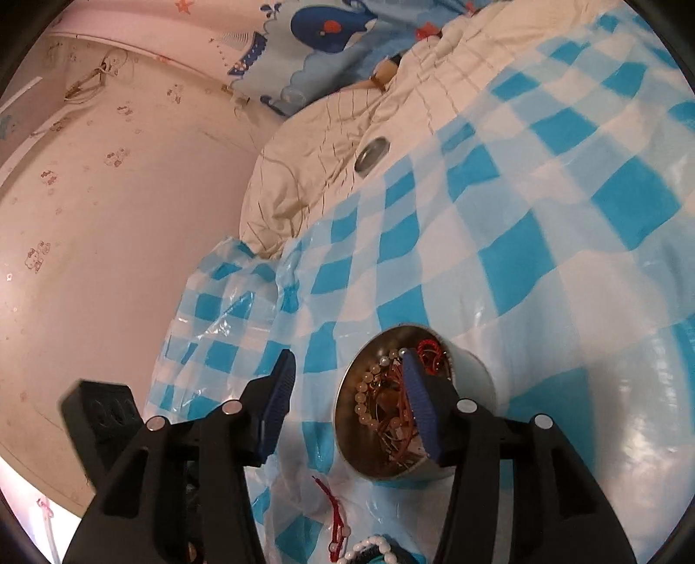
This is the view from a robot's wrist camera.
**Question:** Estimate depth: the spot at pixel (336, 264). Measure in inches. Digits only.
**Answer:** 14.8

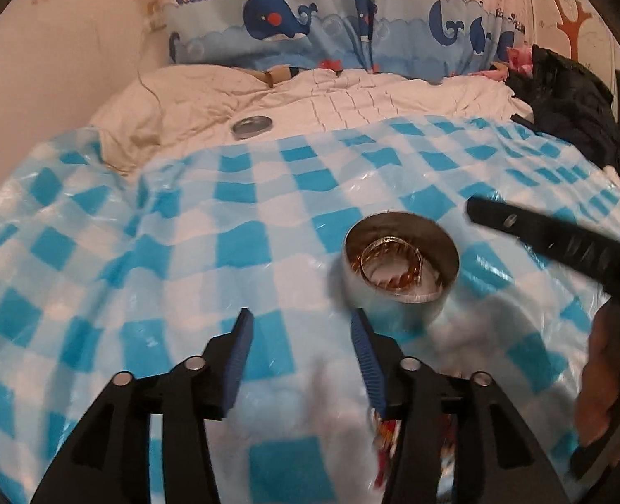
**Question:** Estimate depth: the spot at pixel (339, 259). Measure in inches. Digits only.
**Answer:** 9.7

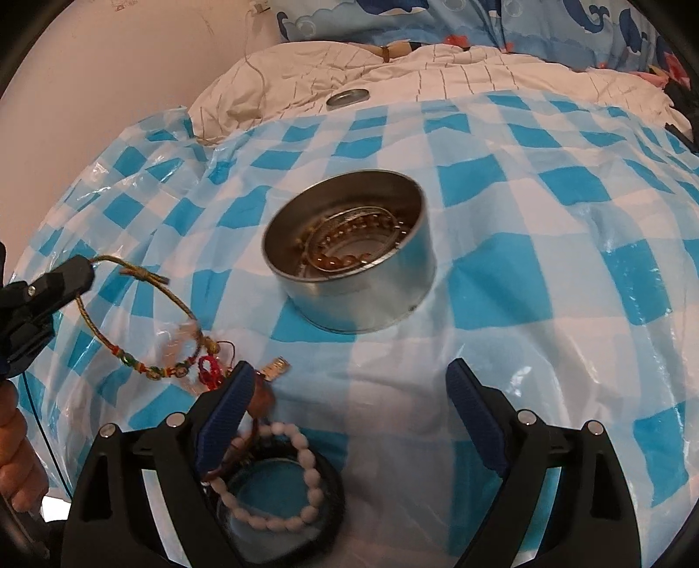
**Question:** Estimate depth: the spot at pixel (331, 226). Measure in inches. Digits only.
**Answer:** 7.6

